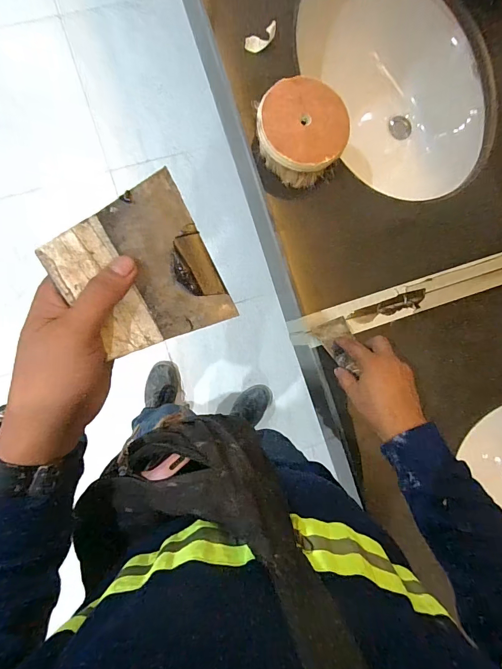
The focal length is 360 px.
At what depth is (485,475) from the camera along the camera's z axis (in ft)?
2.757

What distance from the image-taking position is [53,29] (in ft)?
4.433

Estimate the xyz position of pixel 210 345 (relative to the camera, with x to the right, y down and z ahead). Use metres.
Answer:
(-0.157, 0.044, 1.407)

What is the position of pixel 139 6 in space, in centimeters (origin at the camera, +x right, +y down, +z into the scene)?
(-43.9, -129.1, 142.3)

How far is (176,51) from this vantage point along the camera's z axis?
1423 millimetres

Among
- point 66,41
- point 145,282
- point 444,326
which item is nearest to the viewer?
point 145,282

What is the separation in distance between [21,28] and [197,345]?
136.9 centimetres

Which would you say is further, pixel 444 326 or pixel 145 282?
pixel 444 326

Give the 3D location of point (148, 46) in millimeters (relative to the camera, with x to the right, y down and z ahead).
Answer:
(-403, -1130, 1416)

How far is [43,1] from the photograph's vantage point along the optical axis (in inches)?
58.33

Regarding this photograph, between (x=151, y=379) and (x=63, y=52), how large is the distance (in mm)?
1261

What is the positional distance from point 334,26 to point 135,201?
749 mm

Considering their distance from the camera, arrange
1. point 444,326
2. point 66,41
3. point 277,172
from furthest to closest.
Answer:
point 66,41
point 444,326
point 277,172

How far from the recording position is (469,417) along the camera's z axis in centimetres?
62.9

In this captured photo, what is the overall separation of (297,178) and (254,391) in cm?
89.7

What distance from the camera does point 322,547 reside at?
0.932ft

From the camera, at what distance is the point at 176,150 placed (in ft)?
4.672

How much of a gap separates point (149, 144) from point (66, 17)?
1.745 ft

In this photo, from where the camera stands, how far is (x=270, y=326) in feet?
4.553

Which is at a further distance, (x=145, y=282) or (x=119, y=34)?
(x=119, y=34)

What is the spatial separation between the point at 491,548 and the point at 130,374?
3.991 ft

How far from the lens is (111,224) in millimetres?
239

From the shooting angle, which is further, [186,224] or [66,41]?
[66,41]
